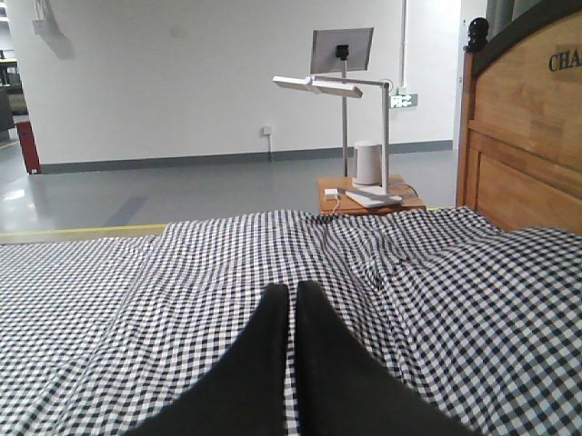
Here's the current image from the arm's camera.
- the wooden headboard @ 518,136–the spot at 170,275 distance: 93 centimetres.
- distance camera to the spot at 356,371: 7 centimetres.
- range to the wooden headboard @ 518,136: 114 centimetres.
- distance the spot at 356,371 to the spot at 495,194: 136 centimetres.
